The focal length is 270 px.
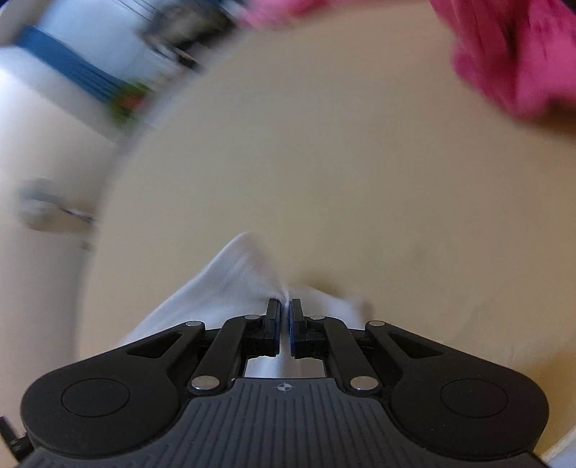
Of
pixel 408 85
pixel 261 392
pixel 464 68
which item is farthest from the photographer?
pixel 408 85

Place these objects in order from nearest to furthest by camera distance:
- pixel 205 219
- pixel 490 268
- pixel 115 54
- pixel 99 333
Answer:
pixel 490 268
pixel 205 219
pixel 99 333
pixel 115 54

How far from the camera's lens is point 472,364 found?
0.179ft

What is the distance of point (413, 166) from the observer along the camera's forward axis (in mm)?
217

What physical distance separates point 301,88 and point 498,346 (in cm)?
44.3

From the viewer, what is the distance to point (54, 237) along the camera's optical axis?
1539 millimetres

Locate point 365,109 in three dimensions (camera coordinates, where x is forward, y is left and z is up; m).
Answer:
(0.285, -0.098, 0.159)

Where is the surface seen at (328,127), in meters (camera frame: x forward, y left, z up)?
(0.312, -0.055, 0.144)

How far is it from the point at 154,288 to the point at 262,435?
424 millimetres

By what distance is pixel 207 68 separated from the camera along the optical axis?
1.09m

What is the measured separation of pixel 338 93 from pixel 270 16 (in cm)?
73.0

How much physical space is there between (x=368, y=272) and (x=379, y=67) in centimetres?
29.9

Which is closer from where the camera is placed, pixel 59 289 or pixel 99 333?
pixel 99 333

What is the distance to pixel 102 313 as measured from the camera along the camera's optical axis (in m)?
0.56

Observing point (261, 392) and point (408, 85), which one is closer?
point (261, 392)

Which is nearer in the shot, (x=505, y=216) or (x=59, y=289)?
(x=505, y=216)

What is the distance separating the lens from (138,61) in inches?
69.96

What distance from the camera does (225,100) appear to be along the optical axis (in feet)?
2.00

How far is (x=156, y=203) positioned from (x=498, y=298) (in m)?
0.63

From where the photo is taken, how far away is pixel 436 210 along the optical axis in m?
0.19

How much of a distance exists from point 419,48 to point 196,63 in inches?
66.13

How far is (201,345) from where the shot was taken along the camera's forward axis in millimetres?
83

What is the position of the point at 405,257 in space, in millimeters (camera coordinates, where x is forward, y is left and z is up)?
(190, -92, -12)
